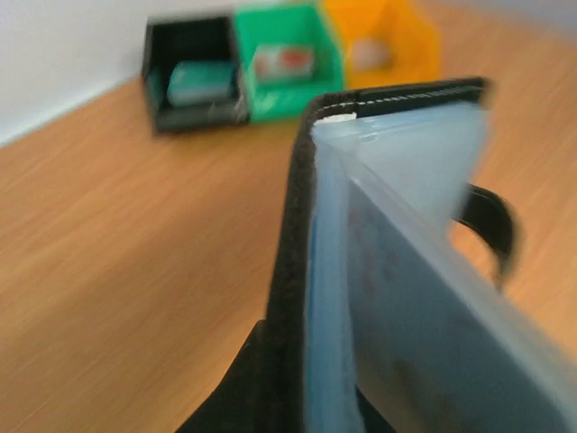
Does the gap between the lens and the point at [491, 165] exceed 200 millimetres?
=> yes
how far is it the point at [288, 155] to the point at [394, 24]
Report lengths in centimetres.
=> 27
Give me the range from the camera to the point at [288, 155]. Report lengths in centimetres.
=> 43
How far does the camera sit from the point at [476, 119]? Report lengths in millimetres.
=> 108
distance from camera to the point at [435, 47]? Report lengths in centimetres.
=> 43
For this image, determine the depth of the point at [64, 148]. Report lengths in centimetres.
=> 45
